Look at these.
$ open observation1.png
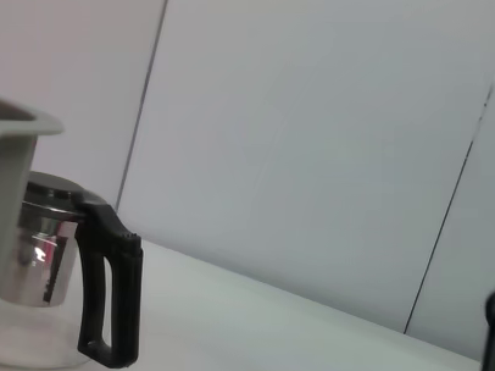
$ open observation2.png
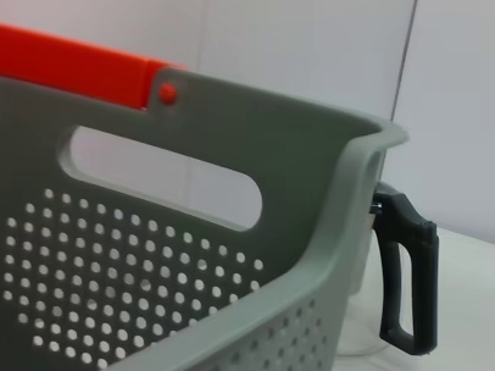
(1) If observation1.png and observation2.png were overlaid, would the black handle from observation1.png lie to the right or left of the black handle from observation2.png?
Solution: left
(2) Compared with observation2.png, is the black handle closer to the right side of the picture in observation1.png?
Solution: no
